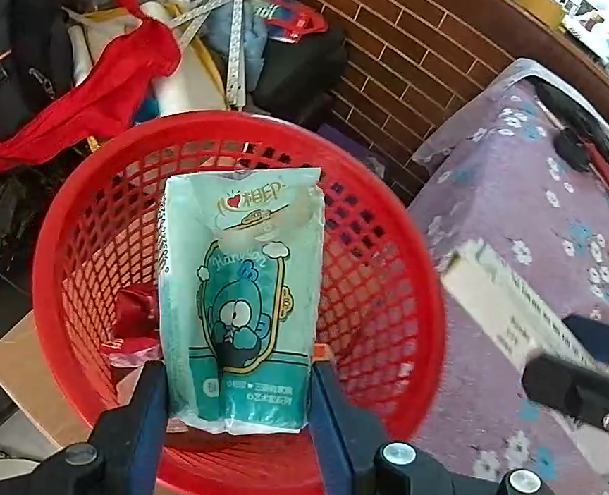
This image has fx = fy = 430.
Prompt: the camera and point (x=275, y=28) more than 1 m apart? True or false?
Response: False

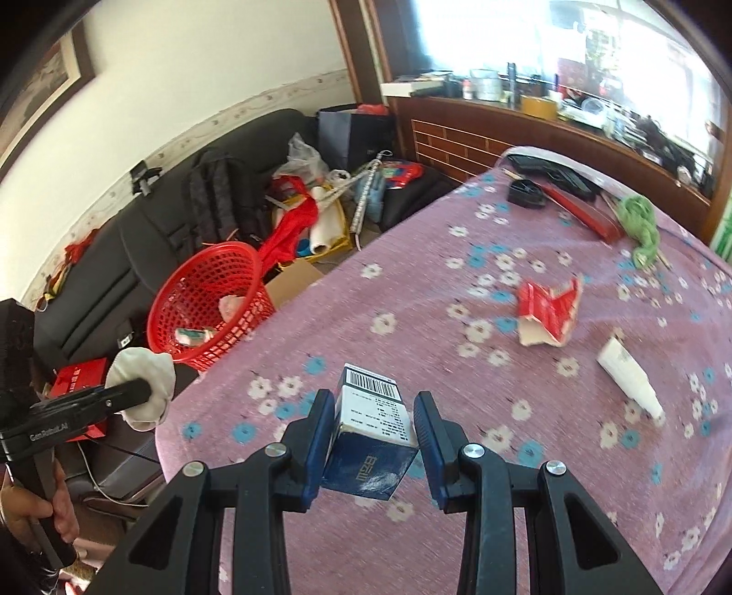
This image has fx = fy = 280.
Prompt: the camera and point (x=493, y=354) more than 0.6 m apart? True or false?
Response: False

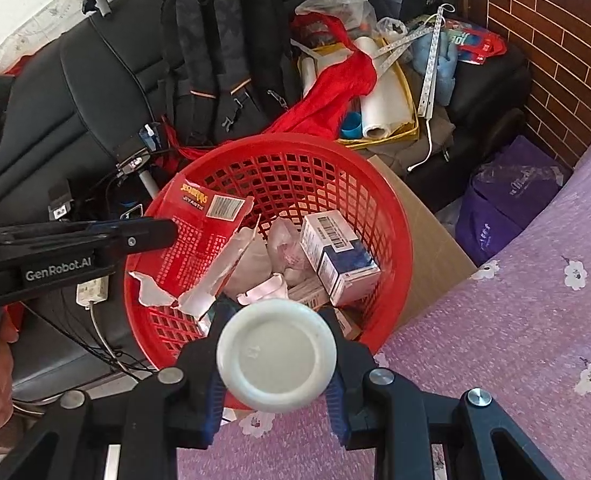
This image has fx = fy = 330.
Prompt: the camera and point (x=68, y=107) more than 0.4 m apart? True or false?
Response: True

